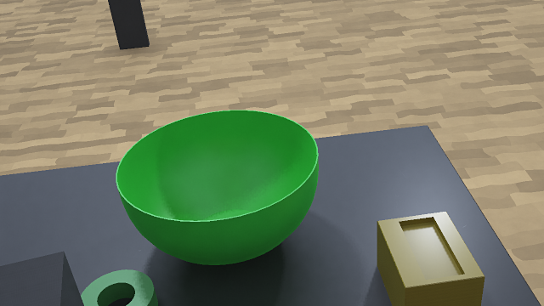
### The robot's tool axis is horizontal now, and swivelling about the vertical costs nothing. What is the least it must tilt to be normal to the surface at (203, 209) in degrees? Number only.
55

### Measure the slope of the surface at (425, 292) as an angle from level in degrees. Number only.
90

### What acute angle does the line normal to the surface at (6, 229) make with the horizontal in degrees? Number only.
90

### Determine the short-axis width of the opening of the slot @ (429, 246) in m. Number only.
0.030

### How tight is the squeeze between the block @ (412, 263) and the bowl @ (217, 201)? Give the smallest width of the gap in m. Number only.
0.059

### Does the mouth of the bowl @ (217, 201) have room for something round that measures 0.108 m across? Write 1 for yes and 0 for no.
1

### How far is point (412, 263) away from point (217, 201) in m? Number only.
0.233

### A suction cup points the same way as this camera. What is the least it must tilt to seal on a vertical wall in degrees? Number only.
32

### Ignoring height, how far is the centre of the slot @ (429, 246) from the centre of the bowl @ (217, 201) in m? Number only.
0.194

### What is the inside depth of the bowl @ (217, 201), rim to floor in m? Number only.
0.089

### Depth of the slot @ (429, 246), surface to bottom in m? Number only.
0.005

